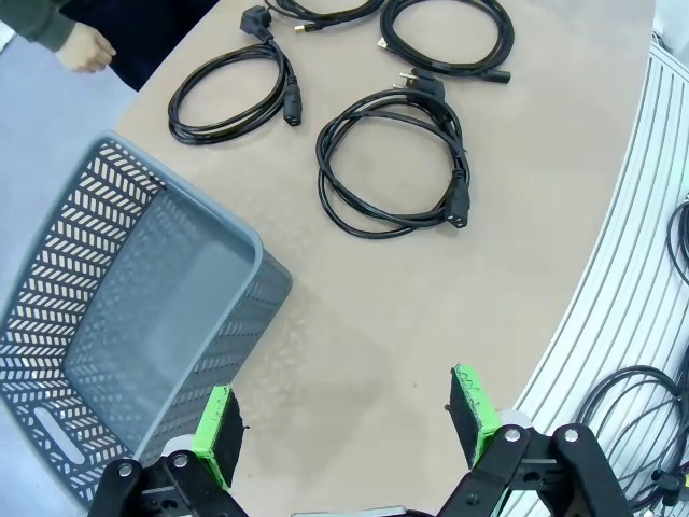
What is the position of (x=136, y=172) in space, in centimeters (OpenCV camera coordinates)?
(-22.0, -9.6, 36.4)

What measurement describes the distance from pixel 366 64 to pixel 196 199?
265 mm

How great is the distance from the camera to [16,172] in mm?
1534

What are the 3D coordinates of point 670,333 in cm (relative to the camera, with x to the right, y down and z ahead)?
(51.1, 10.9, 44.9)

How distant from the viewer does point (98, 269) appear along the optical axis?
39.1 centimetres

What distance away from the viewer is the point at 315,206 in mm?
394

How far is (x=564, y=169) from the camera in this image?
1.210 feet

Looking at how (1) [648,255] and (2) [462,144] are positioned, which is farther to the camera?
(1) [648,255]

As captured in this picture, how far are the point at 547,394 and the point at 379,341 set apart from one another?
0.284 m

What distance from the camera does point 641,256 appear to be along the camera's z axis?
0.474 meters

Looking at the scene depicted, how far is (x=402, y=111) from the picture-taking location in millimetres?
401

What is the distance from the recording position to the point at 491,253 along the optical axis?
365 millimetres

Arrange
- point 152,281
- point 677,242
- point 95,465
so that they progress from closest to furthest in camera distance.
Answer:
point 95,465, point 152,281, point 677,242

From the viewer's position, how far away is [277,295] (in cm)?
34.9

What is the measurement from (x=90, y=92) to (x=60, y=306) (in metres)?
1.782

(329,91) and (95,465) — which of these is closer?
(95,465)

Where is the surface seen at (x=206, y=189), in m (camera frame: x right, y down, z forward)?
(-0.155, -0.084, 0.415)

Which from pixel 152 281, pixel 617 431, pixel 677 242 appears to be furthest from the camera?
pixel 677 242

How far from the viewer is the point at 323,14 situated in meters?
0.412

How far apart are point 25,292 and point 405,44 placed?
1.625 ft

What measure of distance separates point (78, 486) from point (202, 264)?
26.7 cm

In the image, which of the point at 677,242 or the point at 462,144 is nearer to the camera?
the point at 462,144

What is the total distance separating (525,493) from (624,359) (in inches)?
9.58
